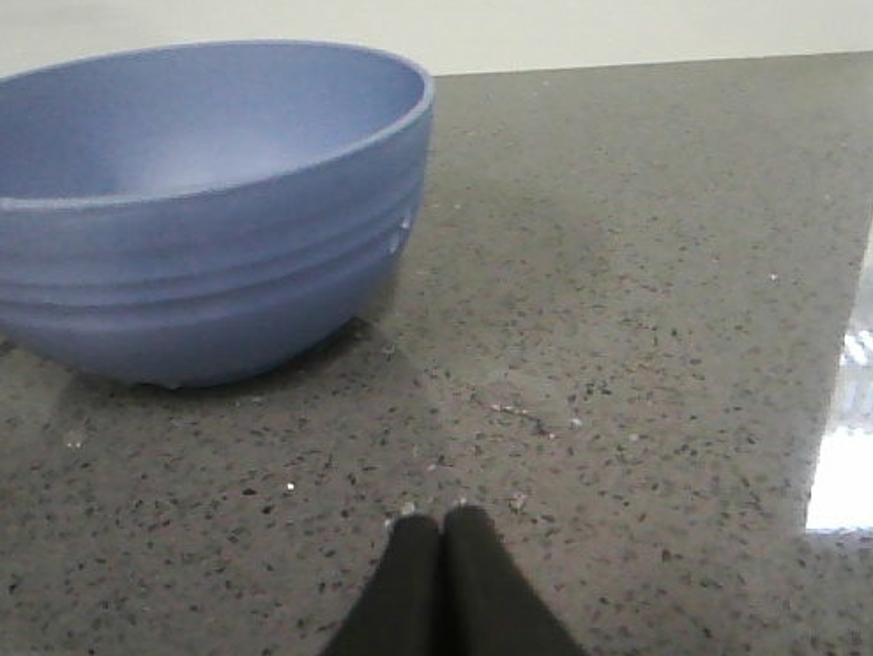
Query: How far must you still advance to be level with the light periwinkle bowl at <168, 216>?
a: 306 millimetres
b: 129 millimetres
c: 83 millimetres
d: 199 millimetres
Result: c
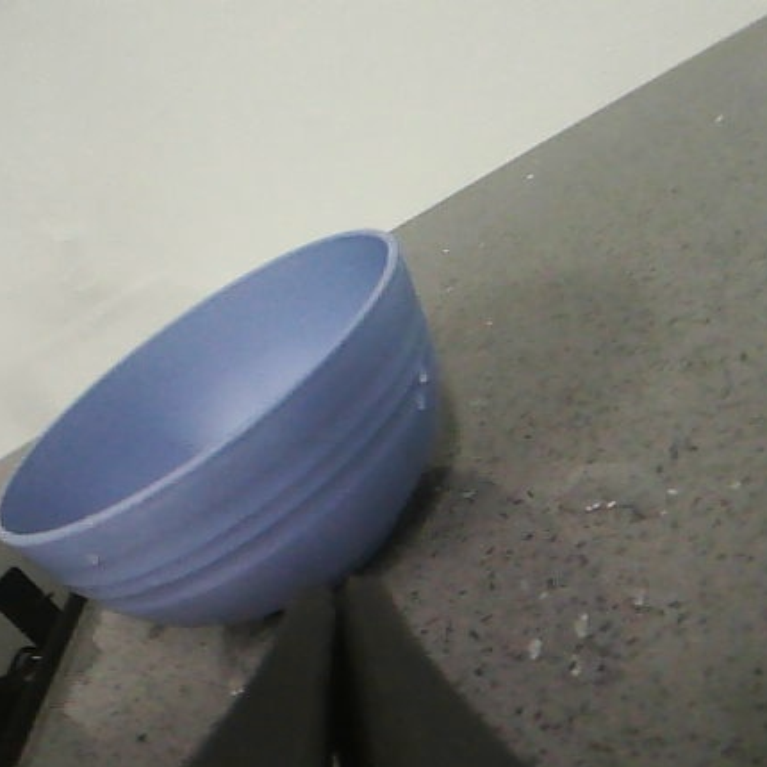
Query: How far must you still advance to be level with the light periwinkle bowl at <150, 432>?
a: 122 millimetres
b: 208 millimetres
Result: b
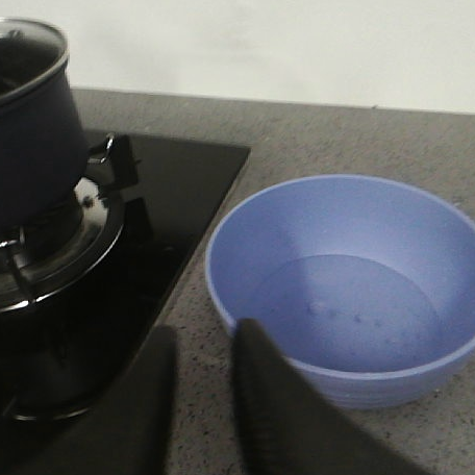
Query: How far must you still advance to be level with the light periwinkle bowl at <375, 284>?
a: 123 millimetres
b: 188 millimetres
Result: b
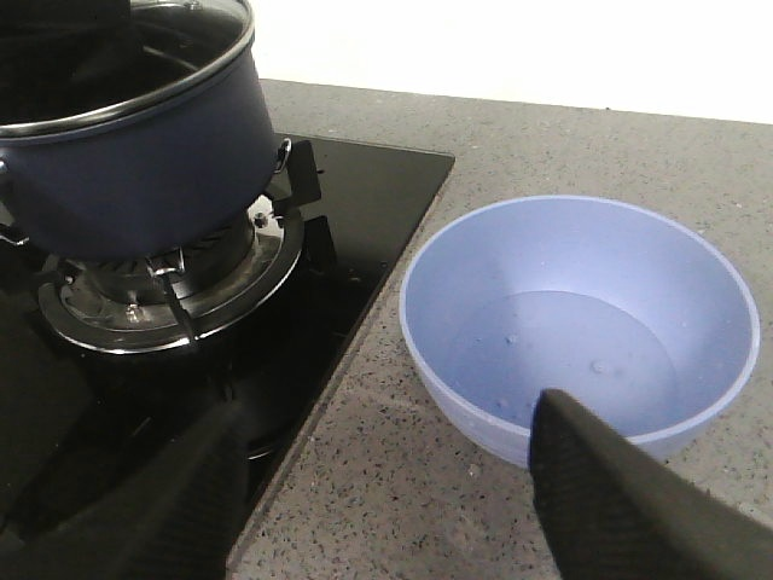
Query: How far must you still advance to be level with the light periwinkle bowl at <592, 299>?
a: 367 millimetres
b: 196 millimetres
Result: b
